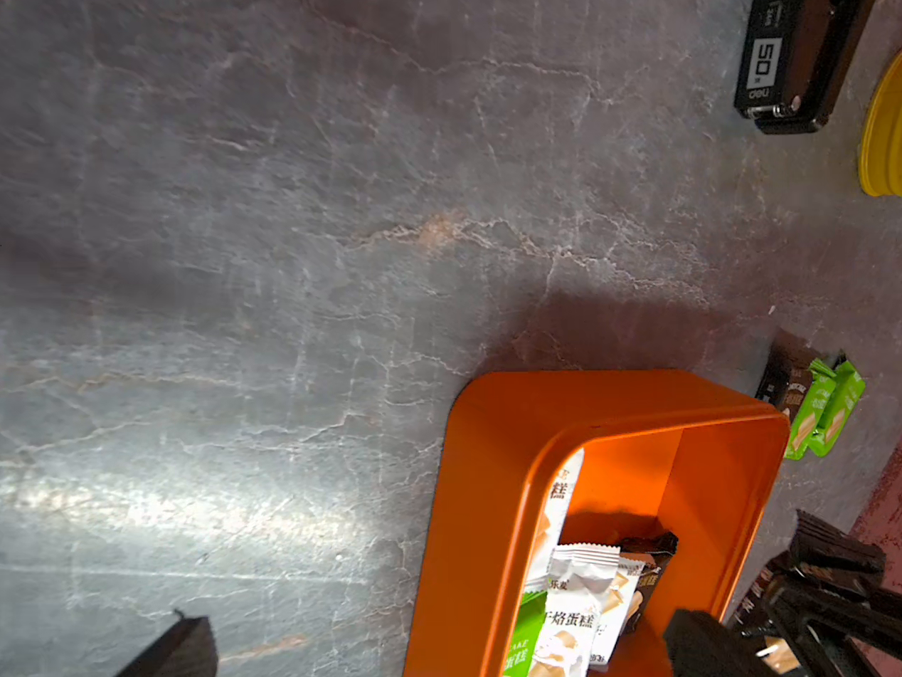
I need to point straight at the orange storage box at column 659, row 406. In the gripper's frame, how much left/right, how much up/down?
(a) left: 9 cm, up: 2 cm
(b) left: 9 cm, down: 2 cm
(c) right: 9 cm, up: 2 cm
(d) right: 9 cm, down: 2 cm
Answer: d
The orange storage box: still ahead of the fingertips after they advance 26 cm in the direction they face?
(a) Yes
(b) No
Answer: b
